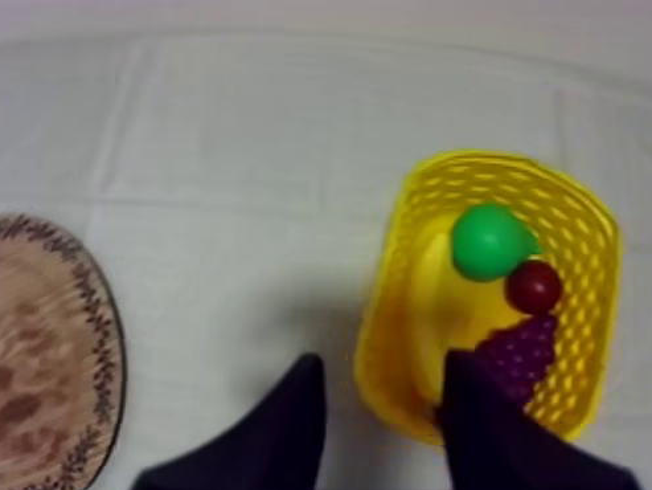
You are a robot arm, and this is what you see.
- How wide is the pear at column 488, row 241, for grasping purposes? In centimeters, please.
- 7 centimeters.
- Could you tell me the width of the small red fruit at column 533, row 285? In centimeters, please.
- 5 centimeters.
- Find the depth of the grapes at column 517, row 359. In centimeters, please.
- 40 centimeters.
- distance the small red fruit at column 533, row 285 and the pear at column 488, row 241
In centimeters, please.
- 5 centimeters.
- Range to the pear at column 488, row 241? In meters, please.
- 0.41 meters.
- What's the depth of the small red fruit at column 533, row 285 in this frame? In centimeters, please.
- 41 centimeters.
